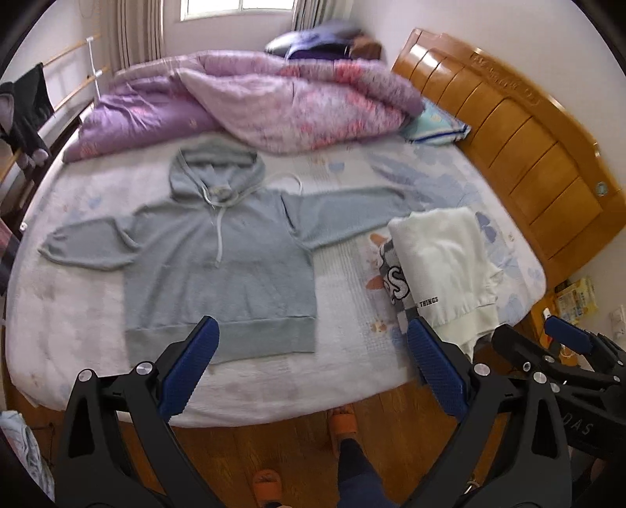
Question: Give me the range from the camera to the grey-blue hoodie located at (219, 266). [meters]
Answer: It's 0.486 m away.

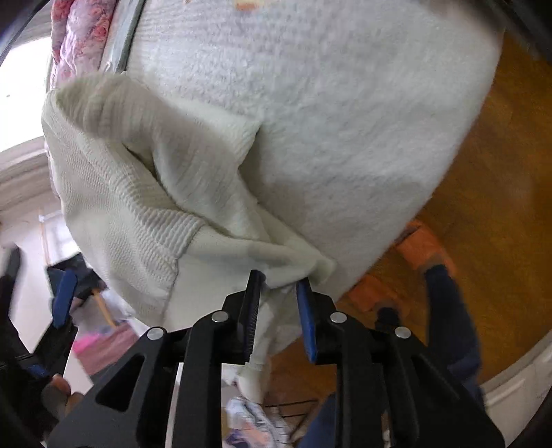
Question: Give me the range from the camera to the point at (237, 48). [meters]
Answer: It's 0.087 m away.

